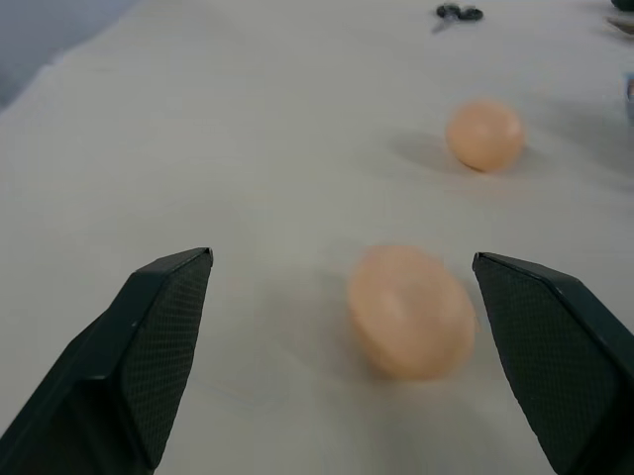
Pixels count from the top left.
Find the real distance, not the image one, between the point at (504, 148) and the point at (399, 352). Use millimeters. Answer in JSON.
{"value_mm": 146}
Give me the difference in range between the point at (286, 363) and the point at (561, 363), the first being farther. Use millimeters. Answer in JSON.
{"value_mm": 57}
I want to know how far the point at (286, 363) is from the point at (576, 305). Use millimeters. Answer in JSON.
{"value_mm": 84}
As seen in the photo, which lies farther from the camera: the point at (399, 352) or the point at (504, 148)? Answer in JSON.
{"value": "point at (504, 148)"}
